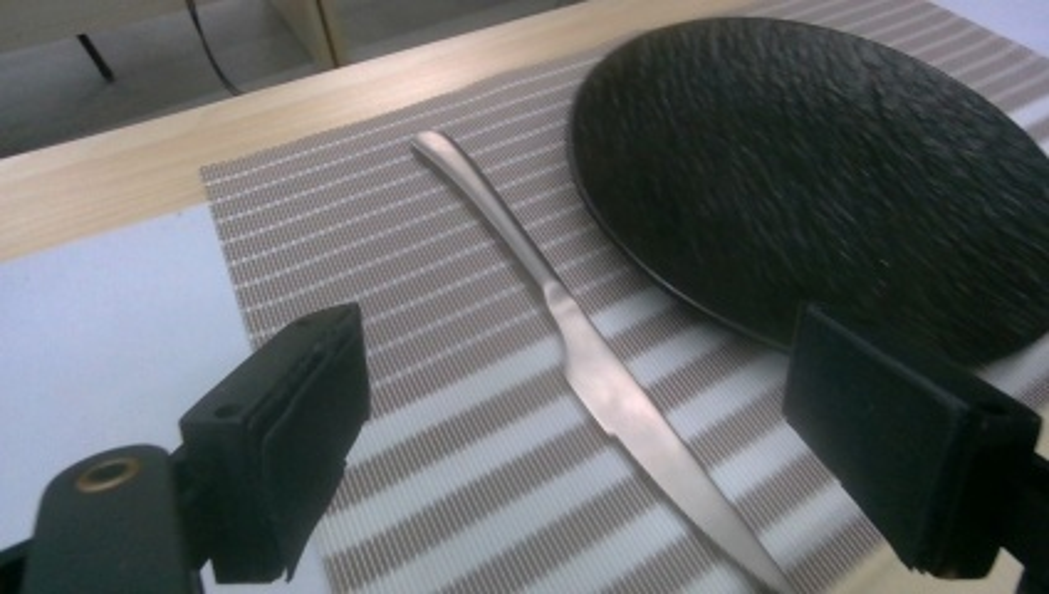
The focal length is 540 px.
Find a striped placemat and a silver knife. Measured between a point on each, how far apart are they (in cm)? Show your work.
Striped placemat: at (409, 261), depth ≈ 21.5 cm
Silver knife: at (595, 365), depth ≈ 19.0 cm
Offset across the image ≈ 8.1 cm
Depth offset = 21.5 - 19.0 = 2.5 cm
Straight-line distance = √(offset across the image² + depth offset²) = √(8.1² + 2.5²) = 8.5 cm
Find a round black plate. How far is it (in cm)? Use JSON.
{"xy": [817, 174], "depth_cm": 23.9}
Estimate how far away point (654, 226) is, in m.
0.208
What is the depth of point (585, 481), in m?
0.169
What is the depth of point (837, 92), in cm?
26.6
